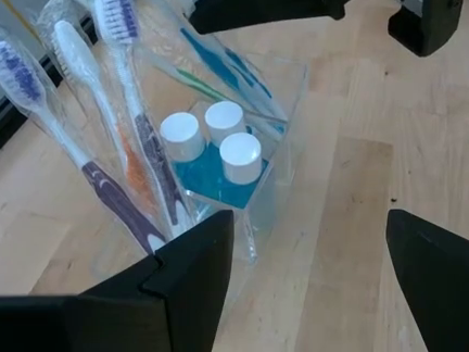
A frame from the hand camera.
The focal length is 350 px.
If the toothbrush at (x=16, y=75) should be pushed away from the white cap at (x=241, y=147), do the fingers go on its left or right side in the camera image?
right
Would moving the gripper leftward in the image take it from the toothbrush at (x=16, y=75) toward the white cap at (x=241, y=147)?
no
